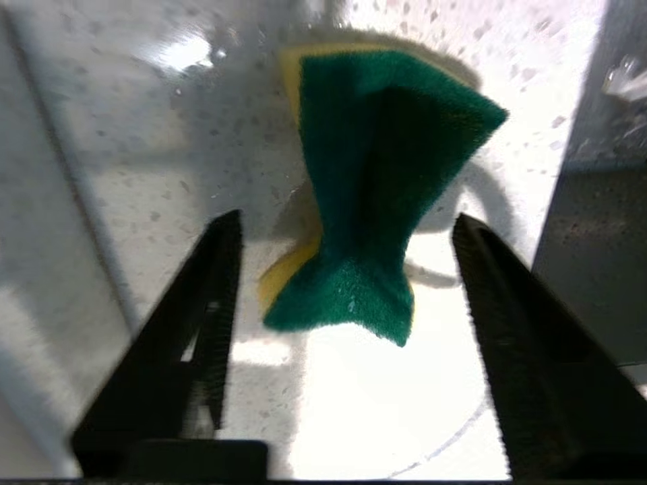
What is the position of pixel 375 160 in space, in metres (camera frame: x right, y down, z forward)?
(0.014, -0.023, 0.123)

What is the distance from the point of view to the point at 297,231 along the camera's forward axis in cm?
15.0

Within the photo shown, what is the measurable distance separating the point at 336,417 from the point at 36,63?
0.186 metres

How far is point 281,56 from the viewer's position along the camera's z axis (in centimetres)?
11.8

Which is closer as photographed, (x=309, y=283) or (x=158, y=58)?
(x=158, y=58)

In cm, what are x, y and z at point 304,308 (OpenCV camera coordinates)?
(-0.6, 2.2, 14.6)

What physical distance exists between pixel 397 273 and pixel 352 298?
18 millimetres

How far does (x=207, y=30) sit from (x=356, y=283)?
84 mm

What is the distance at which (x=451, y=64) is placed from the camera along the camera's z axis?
0.124m

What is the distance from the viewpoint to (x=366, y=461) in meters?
0.236

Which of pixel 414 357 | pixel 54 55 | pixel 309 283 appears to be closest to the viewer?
pixel 54 55

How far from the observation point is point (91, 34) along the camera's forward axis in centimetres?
10.8

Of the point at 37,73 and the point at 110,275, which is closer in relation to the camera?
the point at 37,73

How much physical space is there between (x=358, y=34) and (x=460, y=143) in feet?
0.129

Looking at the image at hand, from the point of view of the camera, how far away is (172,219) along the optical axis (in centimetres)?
14.1

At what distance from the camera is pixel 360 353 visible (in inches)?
7.54

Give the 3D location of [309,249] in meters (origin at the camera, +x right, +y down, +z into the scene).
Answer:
(-0.005, 0.002, 0.153)

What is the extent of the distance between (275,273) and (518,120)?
0.093 metres

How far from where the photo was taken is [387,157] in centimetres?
12.1

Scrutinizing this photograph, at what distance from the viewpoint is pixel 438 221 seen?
0.156 meters

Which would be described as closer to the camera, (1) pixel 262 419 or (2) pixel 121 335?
(2) pixel 121 335

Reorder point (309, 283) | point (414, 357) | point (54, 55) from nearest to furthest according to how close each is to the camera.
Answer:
point (54, 55) → point (309, 283) → point (414, 357)

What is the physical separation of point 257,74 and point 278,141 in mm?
20
